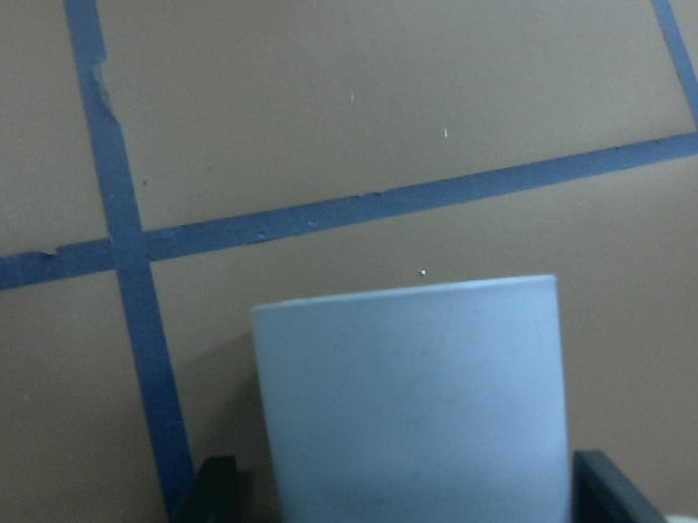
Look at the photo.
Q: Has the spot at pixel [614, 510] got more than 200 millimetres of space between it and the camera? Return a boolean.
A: False
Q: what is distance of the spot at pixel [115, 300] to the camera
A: About 166 millimetres.
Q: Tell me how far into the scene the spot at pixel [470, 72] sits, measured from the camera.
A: About 206 millimetres.
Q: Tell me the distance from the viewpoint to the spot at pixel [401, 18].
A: About 205 millimetres.
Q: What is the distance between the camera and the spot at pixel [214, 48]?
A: About 188 millimetres.
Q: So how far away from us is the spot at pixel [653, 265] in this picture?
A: About 206 millimetres.
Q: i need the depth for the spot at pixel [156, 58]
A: About 183 millimetres.
